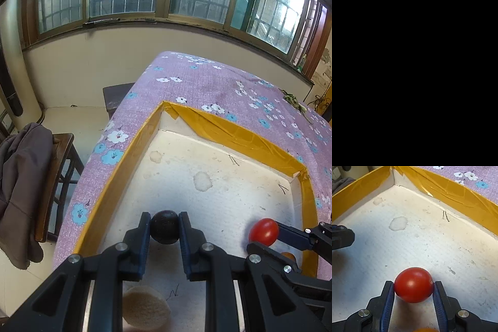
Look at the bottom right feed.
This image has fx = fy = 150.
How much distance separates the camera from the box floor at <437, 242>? 160 mm.
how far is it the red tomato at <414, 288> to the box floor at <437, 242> 69 mm.
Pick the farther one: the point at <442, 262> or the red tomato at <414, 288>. The point at <442, 262>.
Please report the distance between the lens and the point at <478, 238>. 158 mm.
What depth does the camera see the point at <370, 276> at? 146 mm.
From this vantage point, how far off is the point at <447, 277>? 140 mm.
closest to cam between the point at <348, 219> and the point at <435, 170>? The point at <348, 219>.
